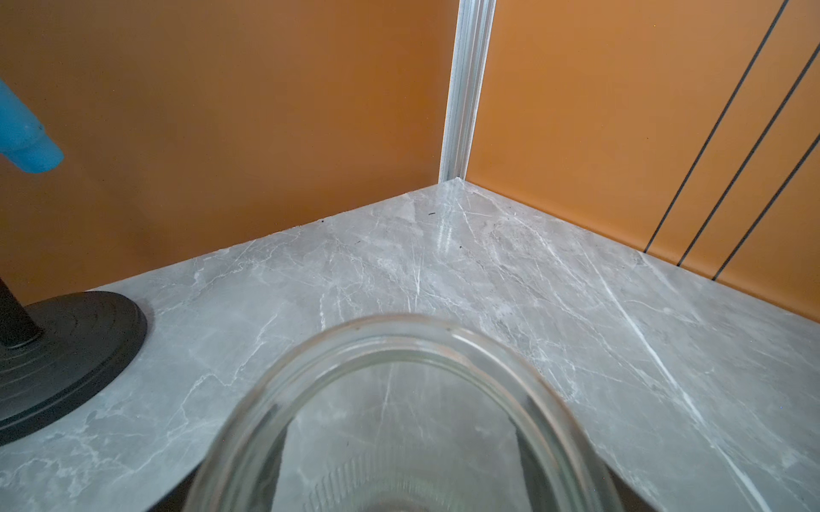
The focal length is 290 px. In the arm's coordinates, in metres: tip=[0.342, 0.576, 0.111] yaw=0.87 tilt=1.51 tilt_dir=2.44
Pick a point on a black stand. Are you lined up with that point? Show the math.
Black stand: pixel (72, 338)
Where the gripper would land, going straight down: below the image
Gap right in the image ≈ -0.226 m
Gap up in the image ≈ 0.084 m
Image right, in the arm's axes = (cos(yaw), sin(yaw)) = (cos(0.87), sin(0.87)) = (0.645, 0.764)
Image up, in the arm's axes = (-sin(yaw), cos(yaw)) = (-0.764, 0.645)
Move = gap right × image right + gap up × image up = -0.226 × (0.645, 0.764) + 0.084 × (-0.764, 0.645) = (-0.210, -0.118) m
Goal = tip + move = (0.342, 0.576) + (-0.210, -0.118) = (0.132, 0.458) m
Distance to move = √((-0.210)² + (-0.118)²) = 0.241 m
Lined up (within 0.02 m)? 0.241 ≥ 0.02, so no
